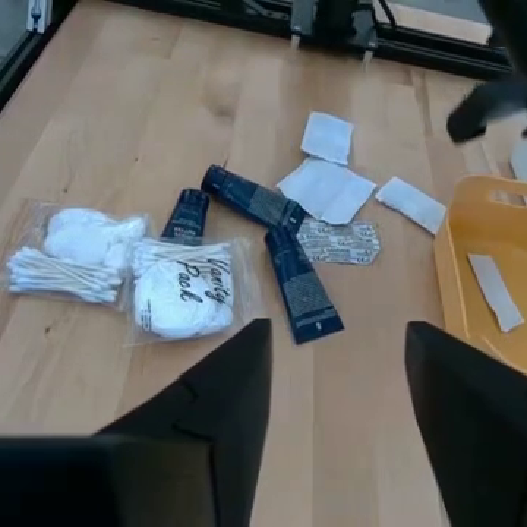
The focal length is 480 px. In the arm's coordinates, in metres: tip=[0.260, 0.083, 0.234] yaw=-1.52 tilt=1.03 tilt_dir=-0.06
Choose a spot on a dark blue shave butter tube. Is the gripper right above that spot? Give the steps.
Dark blue shave butter tube: at (316, 322)
Going straight down, the gripper lands: below the image
Gap right in the image ~ 0.048 m
Gap up in the image ~ 0.153 m
Image right, in the arm's axes = (cos(yaw), sin(yaw)) = (cos(-1.52), sin(-1.52)) = (0.051, -0.999)
Image up, in the arm's axes = (-sin(yaw), cos(yaw)) = (0.999, 0.051)
Move = gap right * image right + gap up * image up = 0.048 * (0.051, -0.999) + 0.153 * (0.999, 0.051) = (0.155, -0.040) m
Target = tip + move = (0.260, 0.083) + (0.155, -0.040) = (0.415, 0.043) m
Length of the move = sqrt(0.155**2 + (-0.040)**2) = 0.160 m
Lined up (within 0.02 m)? 0.160 >= 0.02, so no
